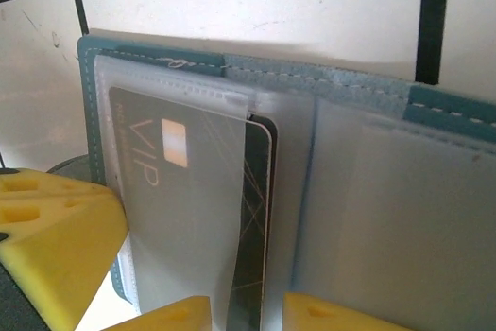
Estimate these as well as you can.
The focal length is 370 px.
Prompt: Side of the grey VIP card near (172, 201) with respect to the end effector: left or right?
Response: Left.

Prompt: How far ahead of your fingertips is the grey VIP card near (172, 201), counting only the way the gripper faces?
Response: 0.9 inches.

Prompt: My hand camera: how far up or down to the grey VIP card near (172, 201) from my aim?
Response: Up by 0.8 inches.

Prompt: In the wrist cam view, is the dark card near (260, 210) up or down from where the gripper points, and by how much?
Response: Up by 1.1 inches.

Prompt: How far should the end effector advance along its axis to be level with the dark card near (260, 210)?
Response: 0.2 inches.

